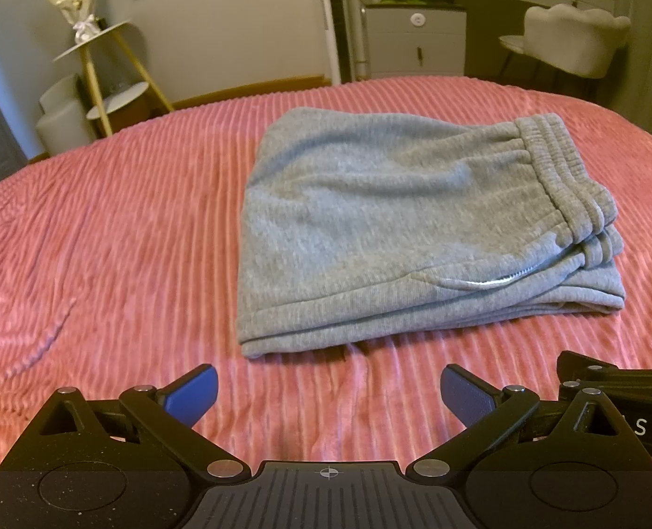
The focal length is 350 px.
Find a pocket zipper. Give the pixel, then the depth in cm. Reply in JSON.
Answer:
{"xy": [490, 283], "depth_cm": 22.5}

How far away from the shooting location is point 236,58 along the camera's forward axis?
1664 mm

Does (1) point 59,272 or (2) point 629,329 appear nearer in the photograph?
(2) point 629,329

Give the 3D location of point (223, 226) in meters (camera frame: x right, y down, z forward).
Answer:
(-0.108, -0.041, 0.366)

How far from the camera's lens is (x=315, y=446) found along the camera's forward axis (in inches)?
8.63

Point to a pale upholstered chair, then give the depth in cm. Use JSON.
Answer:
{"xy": [575, 35], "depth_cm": 87.5}

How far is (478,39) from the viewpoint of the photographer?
4.009 feet

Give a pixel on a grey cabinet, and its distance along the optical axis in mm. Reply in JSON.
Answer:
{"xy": [415, 39], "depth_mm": 1224}

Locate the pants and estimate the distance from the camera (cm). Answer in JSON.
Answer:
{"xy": [392, 217], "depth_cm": 29.1}

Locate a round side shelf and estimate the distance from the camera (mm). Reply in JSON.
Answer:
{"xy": [125, 97], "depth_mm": 1546}

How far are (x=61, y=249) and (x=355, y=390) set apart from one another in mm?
432

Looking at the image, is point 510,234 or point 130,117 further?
point 130,117

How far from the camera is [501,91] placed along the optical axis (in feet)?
1.646

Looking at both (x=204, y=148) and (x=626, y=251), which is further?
(x=204, y=148)

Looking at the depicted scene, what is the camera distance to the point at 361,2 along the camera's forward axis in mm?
1201

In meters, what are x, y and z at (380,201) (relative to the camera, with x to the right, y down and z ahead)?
(0.047, -0.054, 0.300)

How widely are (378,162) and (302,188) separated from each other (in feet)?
0.271

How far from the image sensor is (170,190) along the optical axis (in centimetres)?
43.0

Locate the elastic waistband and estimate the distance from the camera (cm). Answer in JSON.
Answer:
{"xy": [560, 170], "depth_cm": 25.3}

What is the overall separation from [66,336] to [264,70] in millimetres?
1840

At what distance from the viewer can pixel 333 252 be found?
0.283 metres

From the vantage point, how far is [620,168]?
14.80 inches

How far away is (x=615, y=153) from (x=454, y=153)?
0.352 meters
